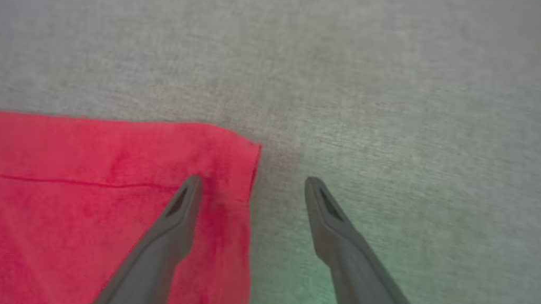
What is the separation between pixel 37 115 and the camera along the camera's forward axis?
0.370 ft

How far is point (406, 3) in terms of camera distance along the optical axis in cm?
14.9

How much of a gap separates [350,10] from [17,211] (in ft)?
0.630

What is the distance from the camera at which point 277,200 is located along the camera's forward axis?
11.8cm

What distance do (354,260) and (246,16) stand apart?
0.418 ft

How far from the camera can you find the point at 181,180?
0.111 m

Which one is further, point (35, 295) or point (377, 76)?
point (377, 76)

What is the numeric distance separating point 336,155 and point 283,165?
0.025m

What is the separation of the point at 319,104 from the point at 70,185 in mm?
120

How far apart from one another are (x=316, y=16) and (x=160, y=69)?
0.089 metres

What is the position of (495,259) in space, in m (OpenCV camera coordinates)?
(0.098, 0.047, 0.120)

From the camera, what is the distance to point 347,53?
0.449ft

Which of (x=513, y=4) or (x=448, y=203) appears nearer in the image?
(x=448, y=203)

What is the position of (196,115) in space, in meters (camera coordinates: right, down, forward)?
(-0.036, -0.017, 0.123)

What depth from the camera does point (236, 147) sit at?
0.364 ft

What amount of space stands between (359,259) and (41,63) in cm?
17.2

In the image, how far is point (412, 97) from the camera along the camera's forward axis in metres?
0.133

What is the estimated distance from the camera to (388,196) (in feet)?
0.400

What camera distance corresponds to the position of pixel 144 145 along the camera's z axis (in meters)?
0.113

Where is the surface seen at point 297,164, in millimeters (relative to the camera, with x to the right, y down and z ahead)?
(12, 6, 122)

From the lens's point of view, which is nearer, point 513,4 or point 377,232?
point 377,232
